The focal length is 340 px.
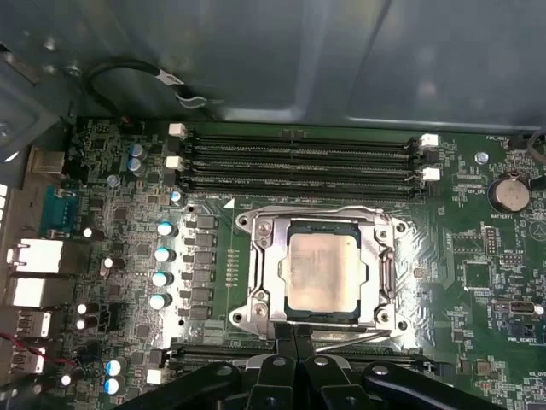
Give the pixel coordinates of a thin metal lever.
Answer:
[363, 341]

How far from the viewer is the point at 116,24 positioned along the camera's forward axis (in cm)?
13.9

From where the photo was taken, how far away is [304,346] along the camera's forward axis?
0.435 feet

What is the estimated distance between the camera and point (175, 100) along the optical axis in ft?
0.64

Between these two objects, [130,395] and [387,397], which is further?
[130,395]

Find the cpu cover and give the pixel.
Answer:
(265,273)

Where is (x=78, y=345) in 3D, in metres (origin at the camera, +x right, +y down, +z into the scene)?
(-0.108, 0.077, 0.188)

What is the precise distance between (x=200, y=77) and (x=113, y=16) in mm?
50

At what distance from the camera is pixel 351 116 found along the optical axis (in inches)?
8.11

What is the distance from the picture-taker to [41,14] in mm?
131

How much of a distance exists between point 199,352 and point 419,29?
0.19 m

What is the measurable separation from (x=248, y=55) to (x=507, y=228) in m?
0.18

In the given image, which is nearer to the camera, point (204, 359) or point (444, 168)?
point (204, 359)

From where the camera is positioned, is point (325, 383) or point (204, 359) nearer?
point (325, 383)

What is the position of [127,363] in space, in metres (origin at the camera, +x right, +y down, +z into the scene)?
(-0.080, 0.086, 0.188)

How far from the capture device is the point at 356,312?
0.19 m

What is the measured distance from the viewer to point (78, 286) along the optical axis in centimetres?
19.6

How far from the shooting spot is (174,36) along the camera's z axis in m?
0.14

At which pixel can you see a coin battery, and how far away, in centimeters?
(509, 194), 19.9 centimeters

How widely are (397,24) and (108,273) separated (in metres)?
0.19
